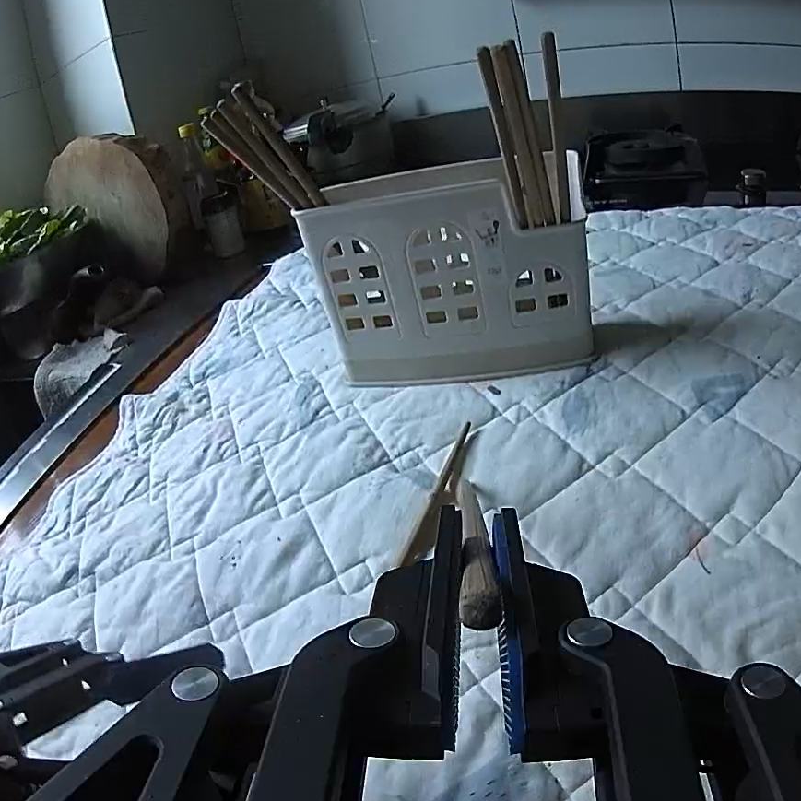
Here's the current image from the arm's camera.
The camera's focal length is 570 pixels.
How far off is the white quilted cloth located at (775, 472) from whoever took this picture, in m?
It's roughly 0.277 m from the lens.

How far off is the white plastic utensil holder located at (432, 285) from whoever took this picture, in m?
It's roughly 0.372 m from the lens.

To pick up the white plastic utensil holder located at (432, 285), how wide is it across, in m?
Around 0.184 m across.

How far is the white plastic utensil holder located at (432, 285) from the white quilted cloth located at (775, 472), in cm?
I get 24.3 cm.

